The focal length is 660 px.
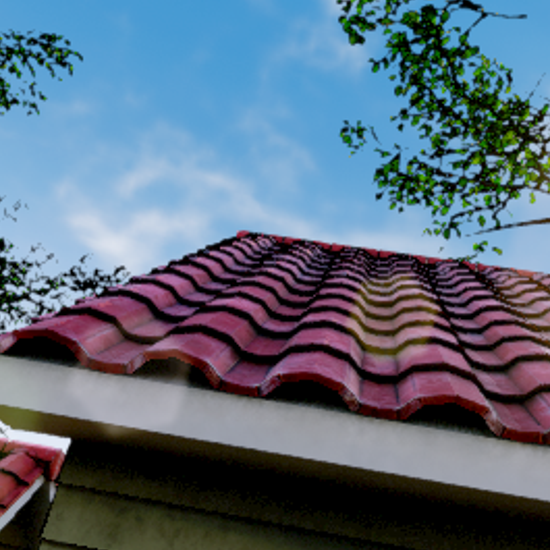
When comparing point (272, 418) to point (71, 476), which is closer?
point (272, 418)

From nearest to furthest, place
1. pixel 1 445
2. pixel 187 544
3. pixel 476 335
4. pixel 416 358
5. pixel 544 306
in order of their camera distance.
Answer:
pixel 187 544
pixel 416 358
pixel 476 335
pixel 544 306
pixel 1 445

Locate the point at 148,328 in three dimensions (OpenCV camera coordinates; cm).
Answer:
(-62, 28, 327)

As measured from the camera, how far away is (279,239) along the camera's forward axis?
800 cm

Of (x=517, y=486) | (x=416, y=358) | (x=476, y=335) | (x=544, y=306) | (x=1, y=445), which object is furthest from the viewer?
(x=1, y=445)

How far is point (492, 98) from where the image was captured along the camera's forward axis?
51.7 feet

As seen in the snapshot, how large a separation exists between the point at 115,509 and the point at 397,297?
251 cm

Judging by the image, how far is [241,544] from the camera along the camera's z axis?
2.79 metres

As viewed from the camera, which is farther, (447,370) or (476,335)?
(476,335)

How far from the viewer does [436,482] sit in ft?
8.00

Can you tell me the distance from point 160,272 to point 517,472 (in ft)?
8.87

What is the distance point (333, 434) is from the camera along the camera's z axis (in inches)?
99.2

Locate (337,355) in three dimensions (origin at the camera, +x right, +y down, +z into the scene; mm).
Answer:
(284, 379, 2974)

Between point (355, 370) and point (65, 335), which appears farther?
point (355, 370)

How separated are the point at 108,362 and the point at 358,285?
252cm

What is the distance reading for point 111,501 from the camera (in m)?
2.91

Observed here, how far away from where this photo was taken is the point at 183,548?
2788 mm

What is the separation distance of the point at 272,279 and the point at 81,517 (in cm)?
229

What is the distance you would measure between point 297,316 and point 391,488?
1389 millimetres

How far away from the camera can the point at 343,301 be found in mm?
4160

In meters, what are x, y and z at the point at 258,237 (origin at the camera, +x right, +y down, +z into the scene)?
(-0.17, -0.37, 7.30)

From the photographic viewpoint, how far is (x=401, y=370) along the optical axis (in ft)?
9.75

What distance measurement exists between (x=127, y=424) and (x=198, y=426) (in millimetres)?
281
